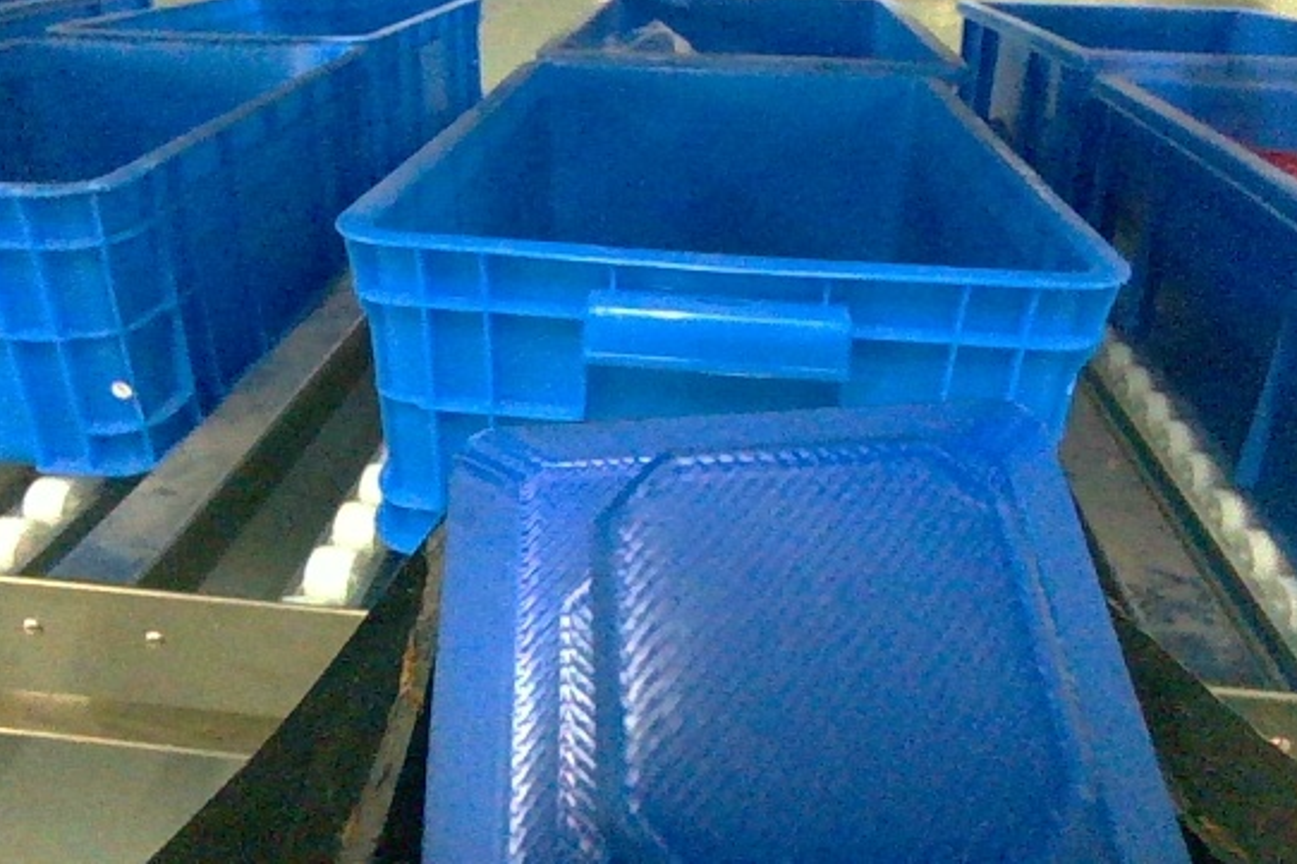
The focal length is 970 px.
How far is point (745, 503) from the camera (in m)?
0.067
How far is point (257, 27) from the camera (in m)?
1.214
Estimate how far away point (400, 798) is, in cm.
6.0
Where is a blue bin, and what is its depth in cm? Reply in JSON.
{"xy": [740, 637], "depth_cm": 6.4}
